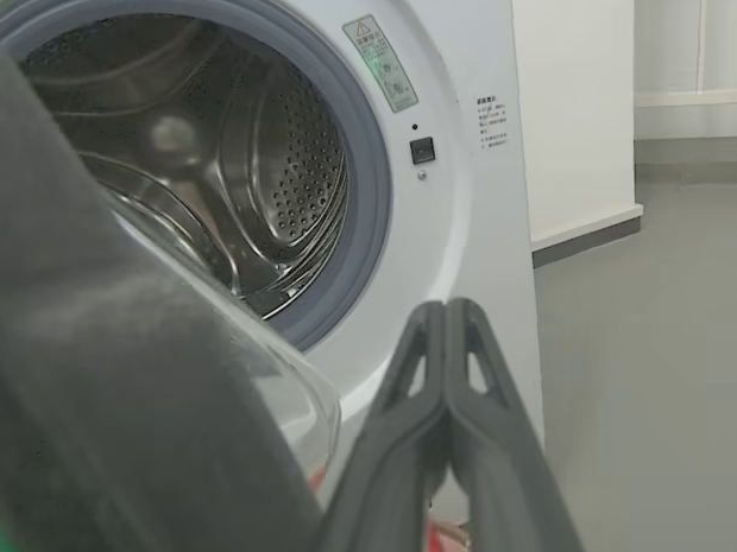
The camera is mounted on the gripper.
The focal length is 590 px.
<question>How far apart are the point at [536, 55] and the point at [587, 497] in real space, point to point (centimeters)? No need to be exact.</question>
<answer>around 87 cm</answer>
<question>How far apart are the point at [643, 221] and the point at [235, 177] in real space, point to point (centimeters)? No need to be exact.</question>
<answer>around 108 cm</answer>
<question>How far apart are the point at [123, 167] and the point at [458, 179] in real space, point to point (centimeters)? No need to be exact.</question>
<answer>around 49 cm</answer>
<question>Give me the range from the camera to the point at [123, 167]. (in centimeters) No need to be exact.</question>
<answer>around 83 cm</answer>
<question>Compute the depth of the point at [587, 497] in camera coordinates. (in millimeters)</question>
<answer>around 717 mm</answer>
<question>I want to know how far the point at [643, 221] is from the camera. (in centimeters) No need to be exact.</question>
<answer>around 146 cm</answer>
